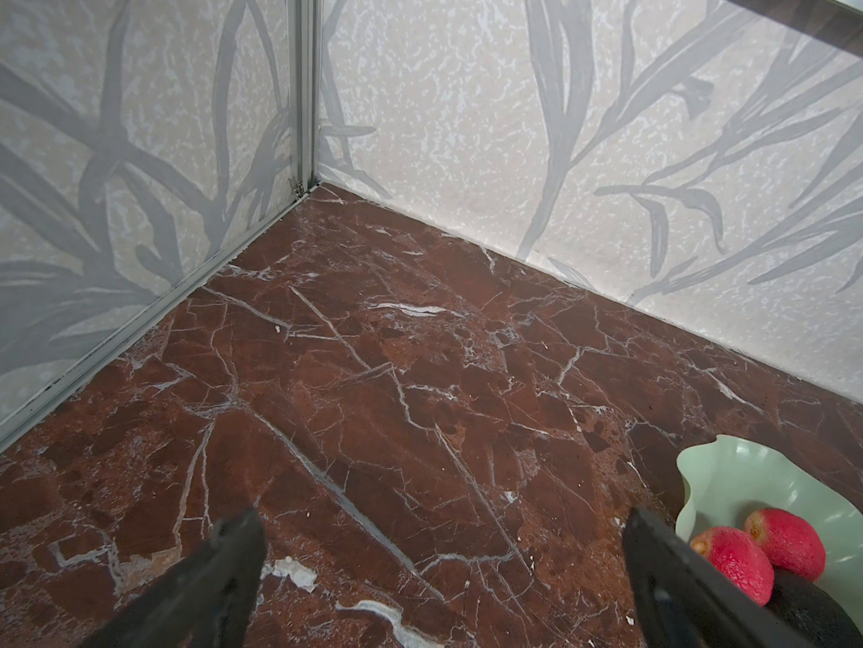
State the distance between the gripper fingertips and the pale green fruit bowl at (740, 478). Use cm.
42.1 cm
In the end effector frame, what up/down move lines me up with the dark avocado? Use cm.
down 22.5 cm
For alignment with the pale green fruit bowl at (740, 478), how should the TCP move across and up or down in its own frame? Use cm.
right 30.7 cm, down 20.9 cm
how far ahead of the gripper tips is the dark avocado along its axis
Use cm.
9.7 cm
